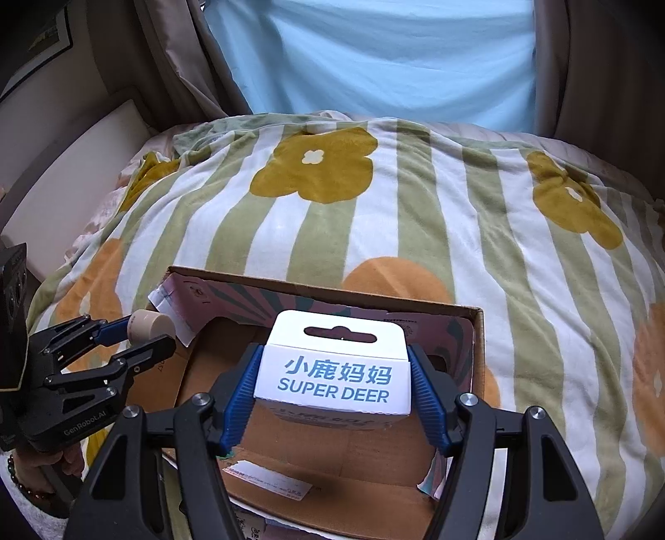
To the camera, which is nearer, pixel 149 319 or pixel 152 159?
pixel 149 319

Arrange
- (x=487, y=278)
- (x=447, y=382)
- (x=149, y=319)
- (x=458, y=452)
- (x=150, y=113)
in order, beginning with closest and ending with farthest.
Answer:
(x=458, y=452) < (x=447, y=382) < (x=149, y=319) < (x=487, y=278) < (x=150, y=113)

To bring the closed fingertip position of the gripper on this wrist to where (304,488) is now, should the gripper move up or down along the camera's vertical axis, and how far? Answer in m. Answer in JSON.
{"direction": "down", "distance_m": 0.119}

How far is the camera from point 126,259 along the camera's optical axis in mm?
357

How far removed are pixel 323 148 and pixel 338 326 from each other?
0.469 metres

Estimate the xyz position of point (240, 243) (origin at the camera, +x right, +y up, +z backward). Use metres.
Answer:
(-0.135, 0.060, -0.357)

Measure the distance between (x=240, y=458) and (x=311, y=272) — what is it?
227 mm

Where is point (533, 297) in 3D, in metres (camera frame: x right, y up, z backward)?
(0.268, -0.018, -0.262)

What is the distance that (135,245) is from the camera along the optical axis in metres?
0.368

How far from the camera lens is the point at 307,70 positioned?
2.154ft

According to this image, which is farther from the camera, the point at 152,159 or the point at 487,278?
the point at 152,159

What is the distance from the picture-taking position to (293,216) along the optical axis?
38.0 centimetres

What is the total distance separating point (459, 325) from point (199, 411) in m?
0.178

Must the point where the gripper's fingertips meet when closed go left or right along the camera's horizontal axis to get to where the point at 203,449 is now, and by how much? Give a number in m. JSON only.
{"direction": "left", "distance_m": 0.035}

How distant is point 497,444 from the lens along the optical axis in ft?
0.187

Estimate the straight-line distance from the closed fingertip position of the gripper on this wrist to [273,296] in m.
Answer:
0.110

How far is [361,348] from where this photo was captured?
9.9 cm

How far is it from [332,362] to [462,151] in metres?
0.529

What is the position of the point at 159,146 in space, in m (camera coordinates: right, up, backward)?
(-0.557, 0.445, -0.591)

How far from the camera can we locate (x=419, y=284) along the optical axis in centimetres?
28.7

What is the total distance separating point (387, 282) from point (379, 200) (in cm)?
15.9

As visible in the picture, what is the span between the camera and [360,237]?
0.338m

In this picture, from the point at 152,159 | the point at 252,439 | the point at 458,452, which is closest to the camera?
the point at 458,452

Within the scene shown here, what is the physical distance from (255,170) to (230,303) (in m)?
0.360

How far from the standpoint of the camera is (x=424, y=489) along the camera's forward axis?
0.148 m

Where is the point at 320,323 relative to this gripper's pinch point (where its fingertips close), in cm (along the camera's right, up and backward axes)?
(-0.6, 1.8, 1.4)

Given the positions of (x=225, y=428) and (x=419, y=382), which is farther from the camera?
(x=419, y=382)
